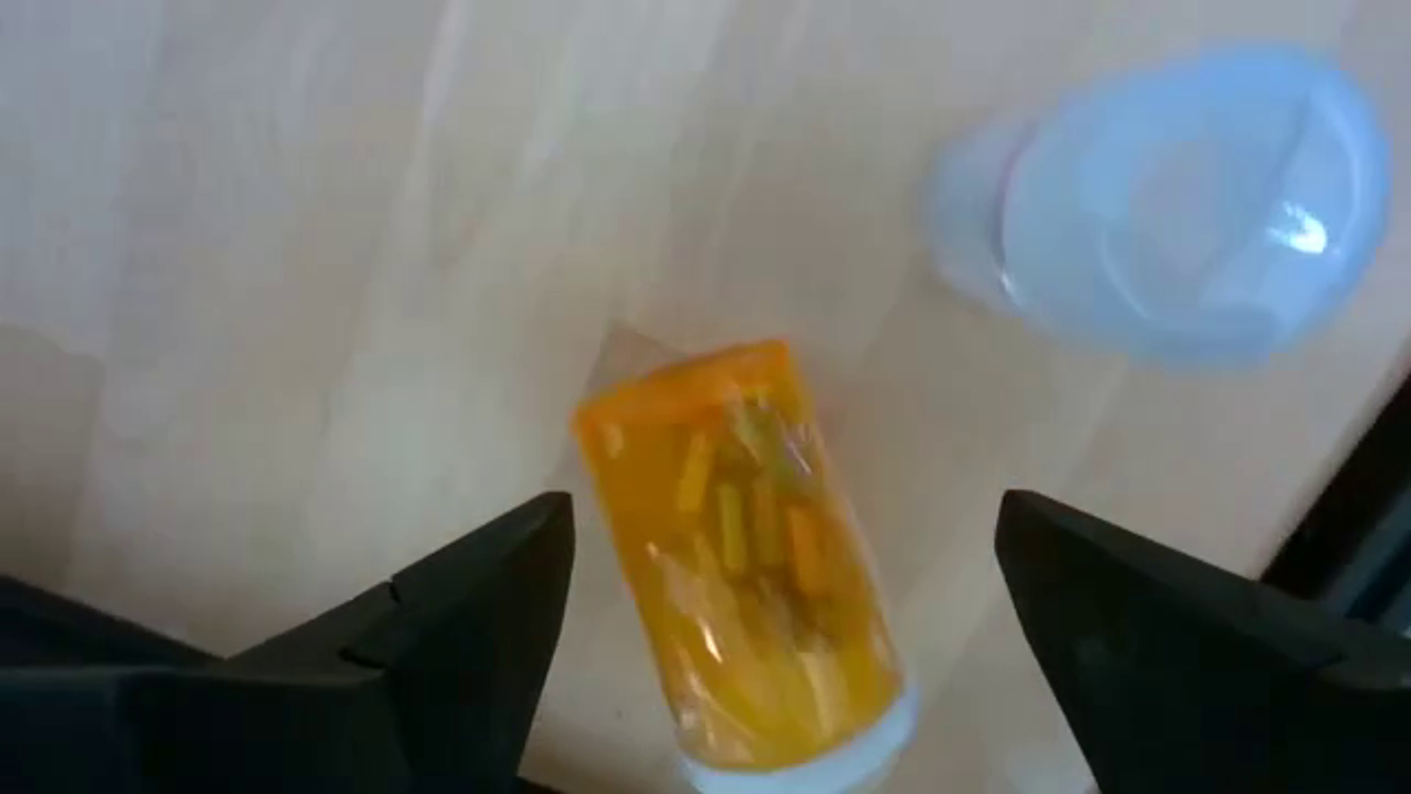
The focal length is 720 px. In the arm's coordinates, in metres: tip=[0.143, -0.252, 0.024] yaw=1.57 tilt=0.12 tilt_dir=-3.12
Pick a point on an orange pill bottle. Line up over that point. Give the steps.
Orange pill bottle: pixel (748, 561)
Where the gripper would land: (778, 528)
Offset right in the image: about -0.004 m
Offset up in the image: about -0.004 m
Image right, in the arm's axes = (cos(yaw), sin(yaw)) = (cos(1.57), sin(1.57)) = (0.001, 1.000)
Image up, in the arm's axes = (-sin(yaw), cos(yaw)) = (-1.000, 0.001)
Move = offset right * image right + offset up * image up = -0.004 * (0.001, 1.000) + (-0.004) * (-1.000, 0.001) = (0.004, -0.004) m
Goal = tip + move = (0.143, -0.252) + (0.004, -0.004) = (0.147, -0.256) m
Length of the move = sqrt(0.004^2 + (-0.004)^2) = 0.006 m
Lined up already (within 0.02 m)? 0.006 < 0.02, so yes
